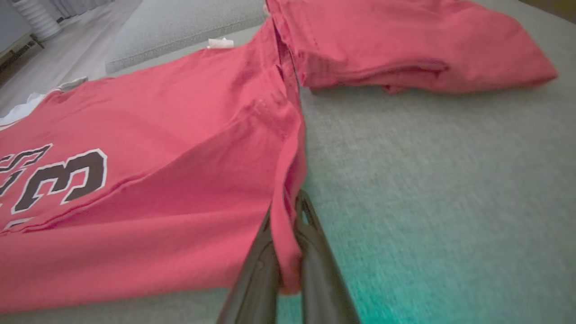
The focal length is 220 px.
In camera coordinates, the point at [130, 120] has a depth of 17.3 cm.
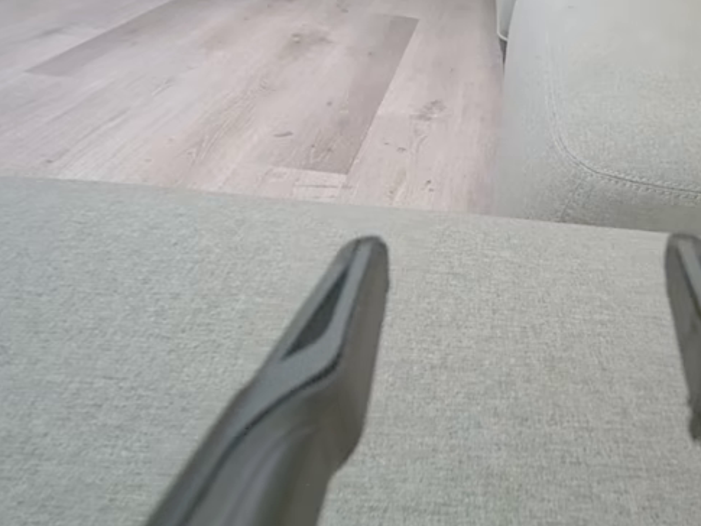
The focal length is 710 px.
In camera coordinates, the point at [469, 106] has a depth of 157.2 cm.
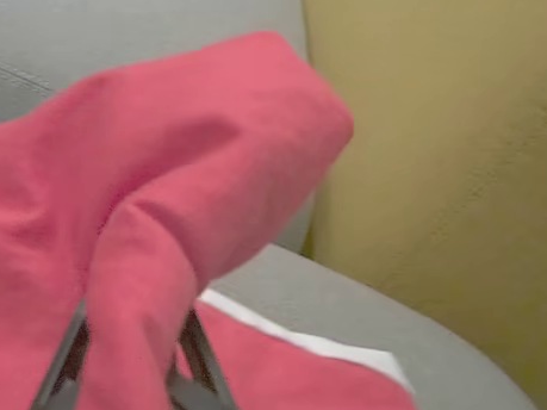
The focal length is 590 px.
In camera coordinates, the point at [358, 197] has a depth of 56.8 cm.
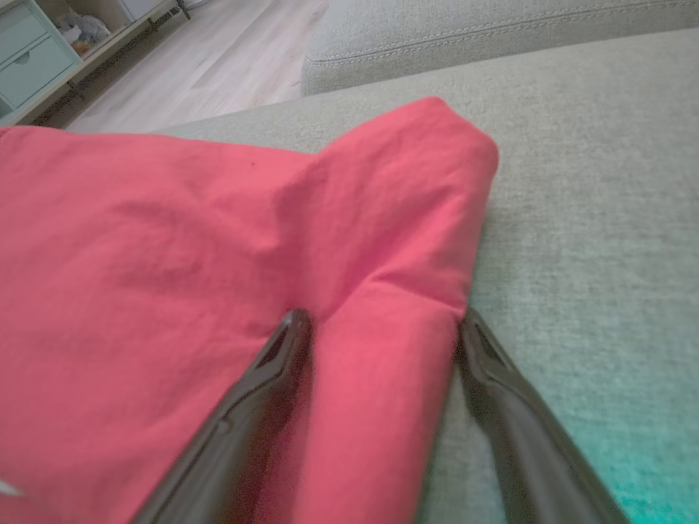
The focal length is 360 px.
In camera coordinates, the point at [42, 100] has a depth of 171.3 cm.
